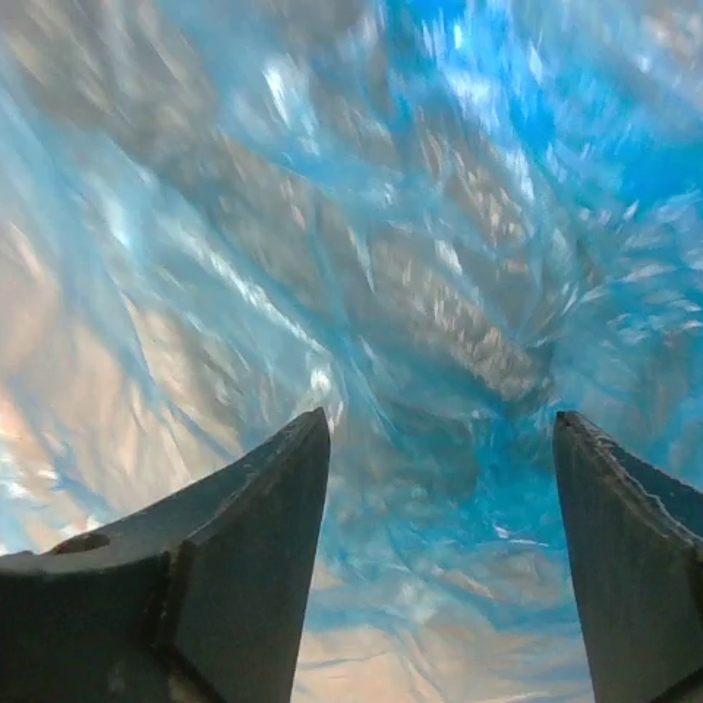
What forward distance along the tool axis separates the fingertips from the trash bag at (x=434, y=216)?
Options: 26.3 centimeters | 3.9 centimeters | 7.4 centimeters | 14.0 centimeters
7.4 centimeters

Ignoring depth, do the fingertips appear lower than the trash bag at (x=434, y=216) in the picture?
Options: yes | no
yes

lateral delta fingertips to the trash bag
left: 0.2 centimeters

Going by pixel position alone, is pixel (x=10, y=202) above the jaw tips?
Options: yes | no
yes

